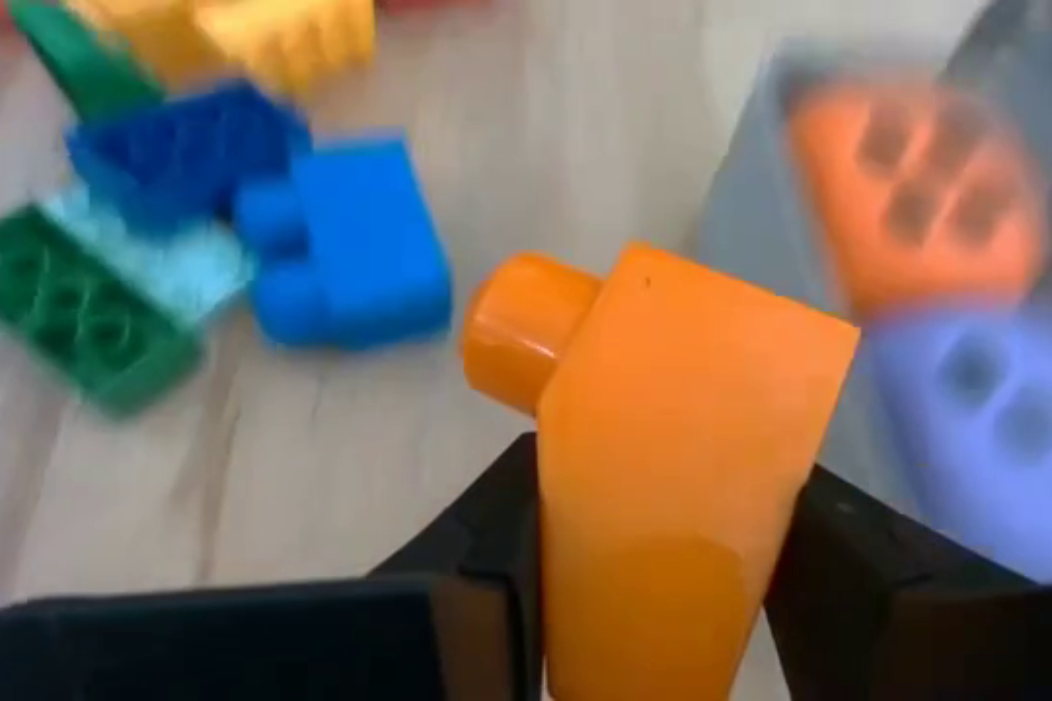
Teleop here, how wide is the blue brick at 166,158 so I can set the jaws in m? 0.039
